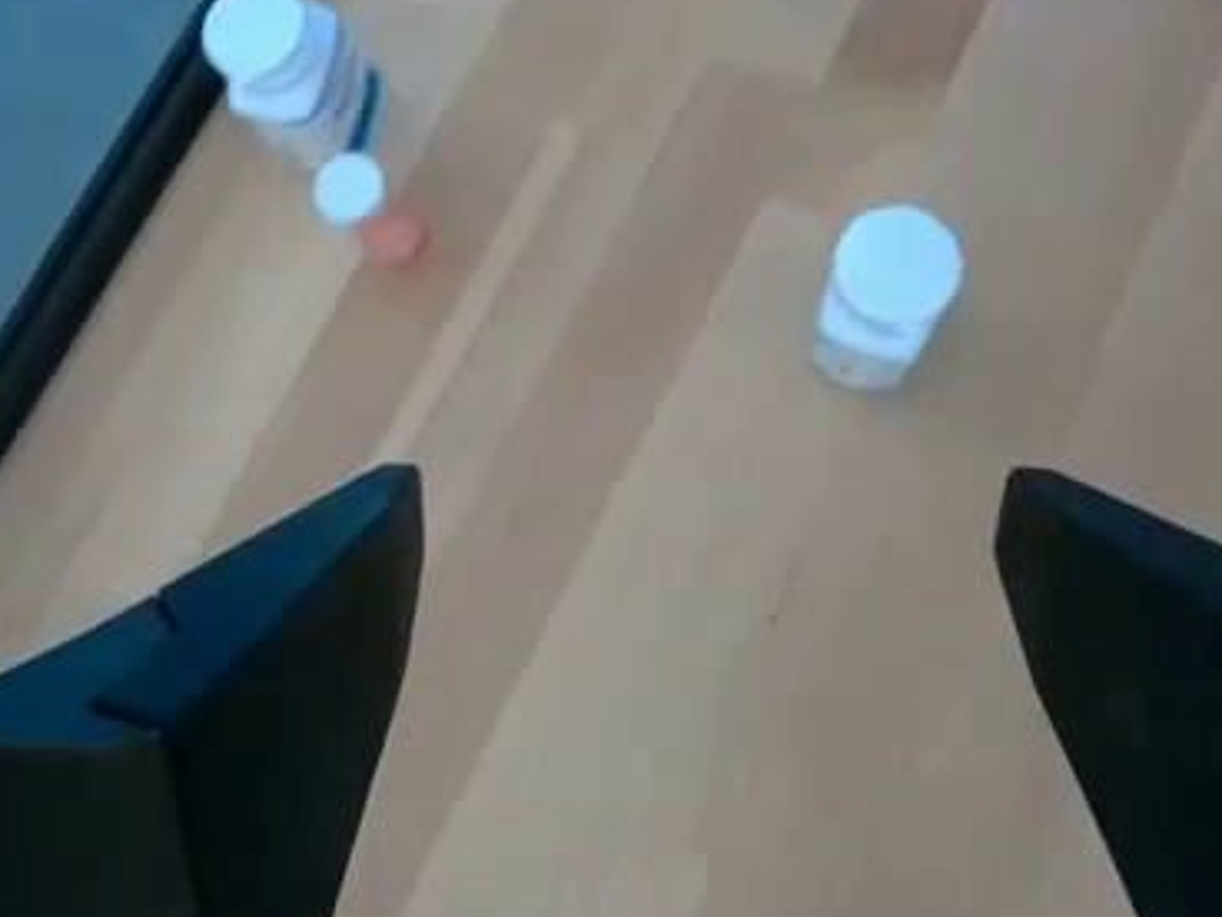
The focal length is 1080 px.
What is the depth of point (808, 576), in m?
0.40
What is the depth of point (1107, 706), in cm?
8.6
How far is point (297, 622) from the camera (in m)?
0.08
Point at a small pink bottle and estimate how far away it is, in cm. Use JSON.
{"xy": [353, 204], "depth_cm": 39.3}
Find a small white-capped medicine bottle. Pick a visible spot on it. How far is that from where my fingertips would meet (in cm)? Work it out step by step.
Where the fingertips would meet: pixel (710, 534), depth ≈ 11.0 cm
Small white-capped medicine bottle: pixel (303, 81), depth ≈ 40.3 cm
Forward = object depth − fingertip depth = 40.3 − 11.0 = 29.3 cm
Right of the fingertips ≈ -12.5 cm
Down from the fingertips ≈ -11.9 cm
Total distance = √(forward² + right² + down²) = √(29.3² + (-12.5)² + (-11.9)²) = 34.0 cm
